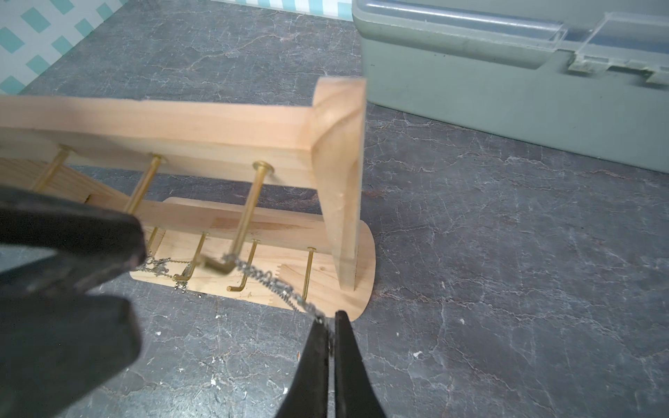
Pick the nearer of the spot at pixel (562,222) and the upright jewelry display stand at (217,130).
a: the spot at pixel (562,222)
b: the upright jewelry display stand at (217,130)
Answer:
b
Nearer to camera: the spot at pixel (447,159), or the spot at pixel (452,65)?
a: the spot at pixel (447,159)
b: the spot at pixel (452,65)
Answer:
b
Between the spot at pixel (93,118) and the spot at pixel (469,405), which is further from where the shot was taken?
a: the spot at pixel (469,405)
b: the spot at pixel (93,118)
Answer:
a
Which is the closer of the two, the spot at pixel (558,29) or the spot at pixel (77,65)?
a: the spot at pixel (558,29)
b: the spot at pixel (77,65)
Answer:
a
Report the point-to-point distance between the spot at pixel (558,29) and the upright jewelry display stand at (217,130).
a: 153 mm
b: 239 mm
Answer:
b
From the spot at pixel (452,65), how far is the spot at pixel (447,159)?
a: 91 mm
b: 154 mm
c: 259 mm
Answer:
a
